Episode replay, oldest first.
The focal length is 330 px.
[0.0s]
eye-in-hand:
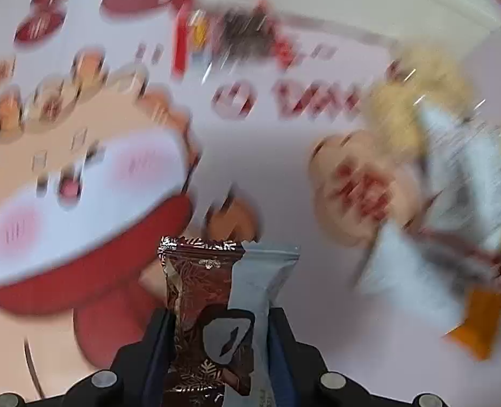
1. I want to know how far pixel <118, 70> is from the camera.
23.9 centimetres
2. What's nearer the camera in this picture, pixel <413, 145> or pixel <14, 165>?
Pixel <14, 165>
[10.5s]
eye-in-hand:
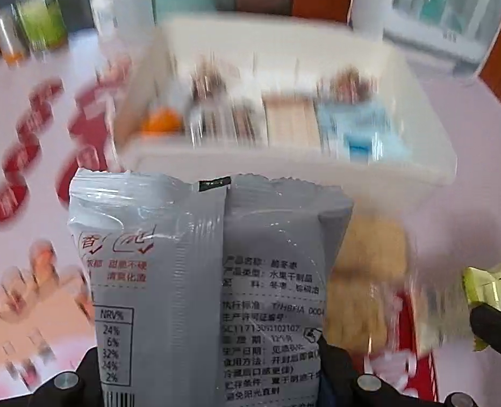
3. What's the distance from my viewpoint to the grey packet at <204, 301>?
7.4 centimetres
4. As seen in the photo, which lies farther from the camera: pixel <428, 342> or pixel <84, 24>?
Pixel <84, 24>
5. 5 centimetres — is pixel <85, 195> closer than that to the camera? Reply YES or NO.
NO
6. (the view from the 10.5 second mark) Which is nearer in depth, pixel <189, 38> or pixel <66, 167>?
Pixel <66, 167>
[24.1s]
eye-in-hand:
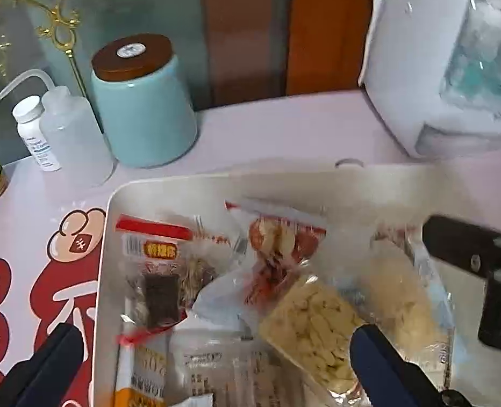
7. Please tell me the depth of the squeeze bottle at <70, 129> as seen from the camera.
30.4 centimetres
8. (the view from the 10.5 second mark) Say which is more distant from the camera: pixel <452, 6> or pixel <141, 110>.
Pixel <452, 6>
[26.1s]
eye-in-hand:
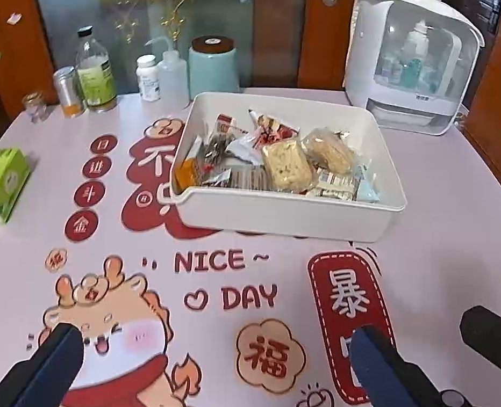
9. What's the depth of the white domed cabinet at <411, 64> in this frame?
59.4 centimetres
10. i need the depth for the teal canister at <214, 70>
63.3 centimetres
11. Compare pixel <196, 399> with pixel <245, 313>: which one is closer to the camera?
Pixel <196, 399>
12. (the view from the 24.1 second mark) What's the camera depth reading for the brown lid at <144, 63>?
29.7 centimetres
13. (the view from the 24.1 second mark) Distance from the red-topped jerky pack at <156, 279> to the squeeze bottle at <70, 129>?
18.7 centimetres
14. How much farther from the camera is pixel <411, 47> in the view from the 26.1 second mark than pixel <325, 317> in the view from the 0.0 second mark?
37.8 centimetres
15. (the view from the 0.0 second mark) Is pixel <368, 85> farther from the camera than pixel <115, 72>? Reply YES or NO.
YES
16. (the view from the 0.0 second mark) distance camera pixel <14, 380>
14.6 centimetres
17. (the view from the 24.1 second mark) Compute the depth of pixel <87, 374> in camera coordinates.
24.4 centimetres
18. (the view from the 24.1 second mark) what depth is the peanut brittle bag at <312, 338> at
21.4 centimetres
